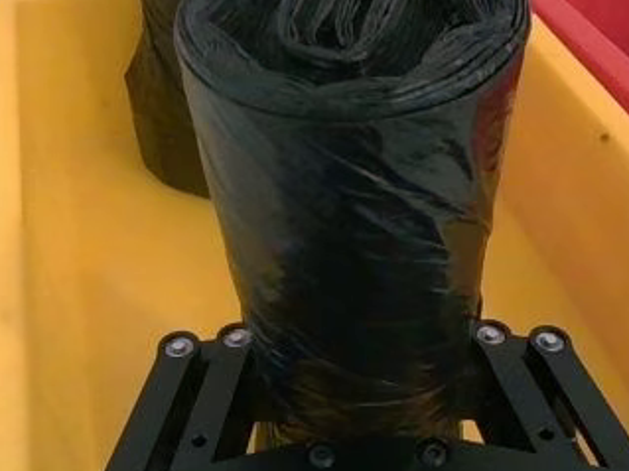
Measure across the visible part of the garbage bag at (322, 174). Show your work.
Real span ≈ 4.0 cm
Endpoints: (207, 180), (500, 165)
Span in pixels = √((500 - 207)² + (180 - 165)²) = 293 px
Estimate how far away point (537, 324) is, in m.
0.26
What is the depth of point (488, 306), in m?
0.27
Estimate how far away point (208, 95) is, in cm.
9.4
